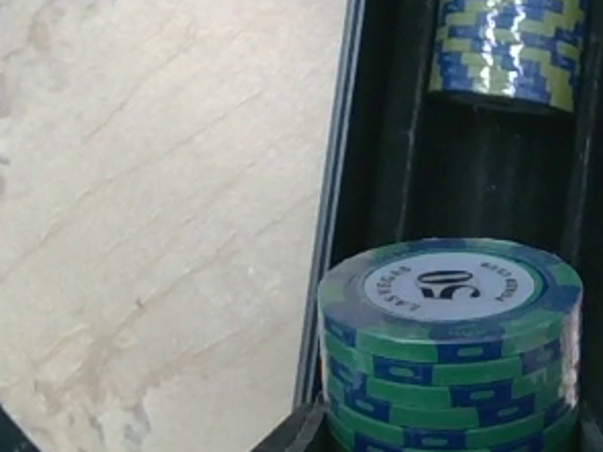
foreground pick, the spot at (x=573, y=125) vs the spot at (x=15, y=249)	The spot at (x=573, y=125)
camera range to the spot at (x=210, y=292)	0.304 meters
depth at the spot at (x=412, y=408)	0.119 meters
